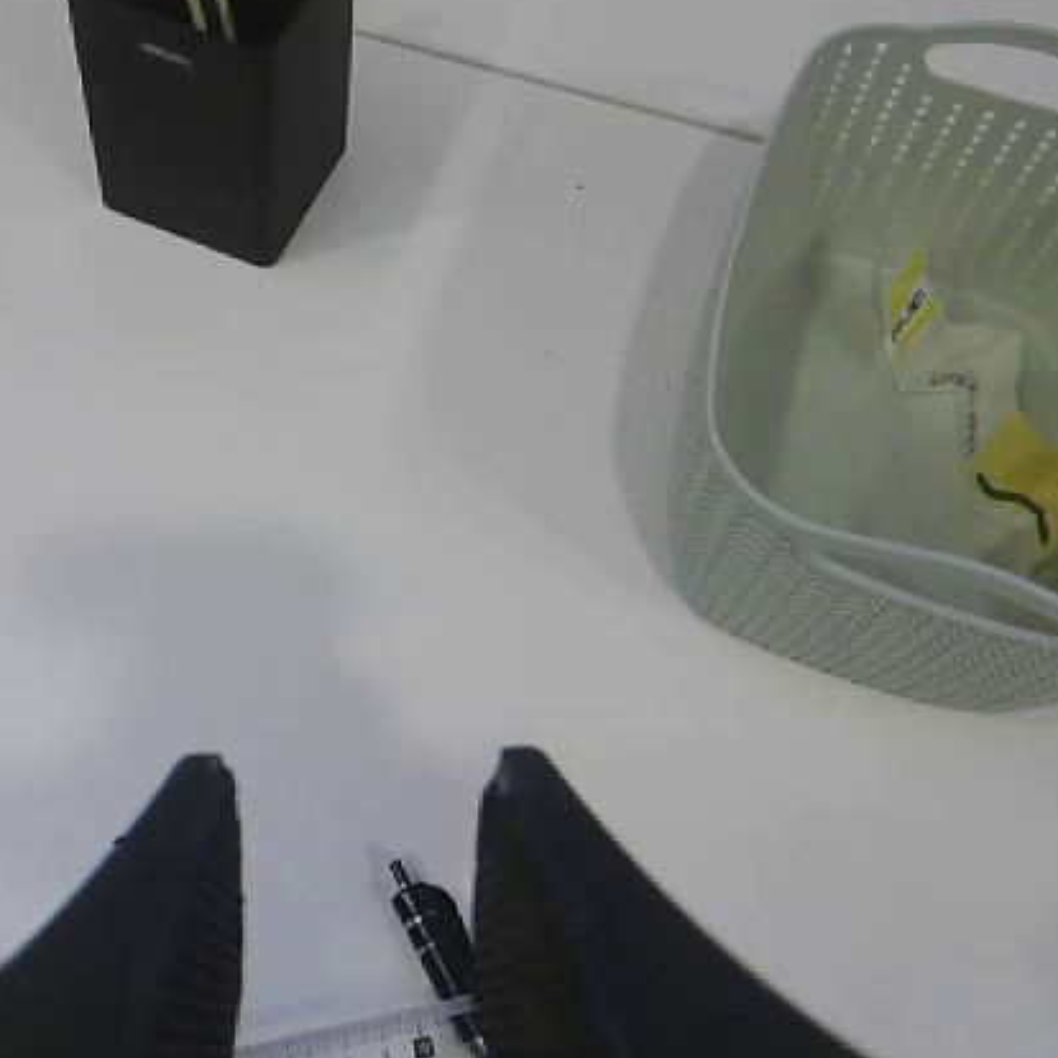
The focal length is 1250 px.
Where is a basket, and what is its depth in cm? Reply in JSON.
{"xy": [693, 474], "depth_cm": 36.2}
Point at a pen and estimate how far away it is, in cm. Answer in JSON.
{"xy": [435, 928], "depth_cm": 34.8}
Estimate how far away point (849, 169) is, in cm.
46.8
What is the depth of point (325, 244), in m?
0.484
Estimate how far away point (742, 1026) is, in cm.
7.4
